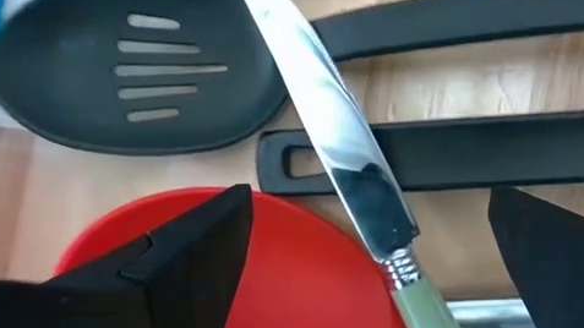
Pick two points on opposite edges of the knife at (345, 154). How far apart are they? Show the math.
Real size ≈ 1.5 cm
Endpoints: (323, 166), (374, 140)
Apparent size = √((374 - 323)² + (166 - 140)²) = 57 px
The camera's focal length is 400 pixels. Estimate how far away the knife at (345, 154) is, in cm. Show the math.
Depth = focal length · real size / apparent size = 400 · 1.5 / 57 = 10.5 cm
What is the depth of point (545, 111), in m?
0.10
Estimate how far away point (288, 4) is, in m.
0.11
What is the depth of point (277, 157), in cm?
11.9
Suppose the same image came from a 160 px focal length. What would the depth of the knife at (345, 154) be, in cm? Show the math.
Depth = focal length · real size / apparent size = 160 · 1.5 / 57 = 4.2 cm
